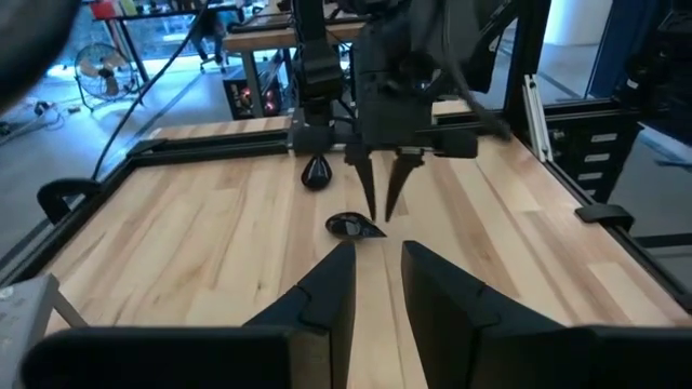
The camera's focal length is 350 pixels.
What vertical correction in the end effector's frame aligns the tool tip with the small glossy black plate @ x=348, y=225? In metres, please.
down 0.135 m
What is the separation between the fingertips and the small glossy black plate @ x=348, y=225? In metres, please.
0.350 m
